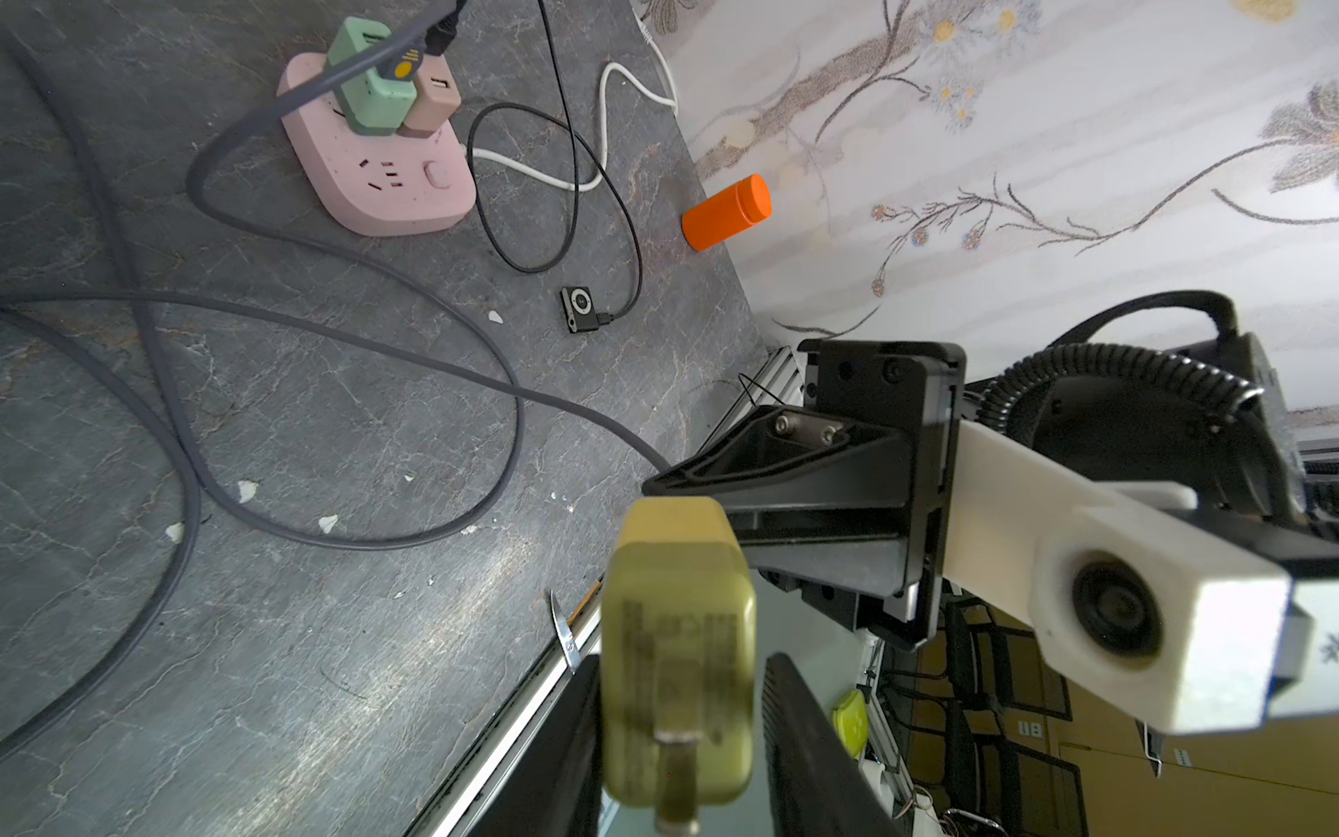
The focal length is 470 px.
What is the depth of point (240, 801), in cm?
23.1
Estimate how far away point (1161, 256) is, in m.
0.561
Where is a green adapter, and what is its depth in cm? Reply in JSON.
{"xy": [379, 94], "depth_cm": 26.8}
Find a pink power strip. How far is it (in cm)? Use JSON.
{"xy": [392, 184], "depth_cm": 30.9}
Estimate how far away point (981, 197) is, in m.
0.622
